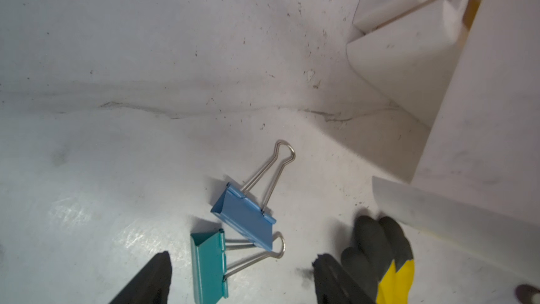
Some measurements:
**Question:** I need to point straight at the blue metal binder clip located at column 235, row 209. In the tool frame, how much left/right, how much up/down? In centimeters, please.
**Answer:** 0.8 cm left / 2.2 cm down

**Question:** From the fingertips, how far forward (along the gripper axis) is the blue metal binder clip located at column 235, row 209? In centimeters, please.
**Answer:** About 5.7 cm

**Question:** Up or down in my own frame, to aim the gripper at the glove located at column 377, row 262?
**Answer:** Down

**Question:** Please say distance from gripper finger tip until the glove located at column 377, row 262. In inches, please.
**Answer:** About 6.5 in

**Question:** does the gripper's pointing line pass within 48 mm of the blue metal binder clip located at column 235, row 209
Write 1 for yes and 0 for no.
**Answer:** 1

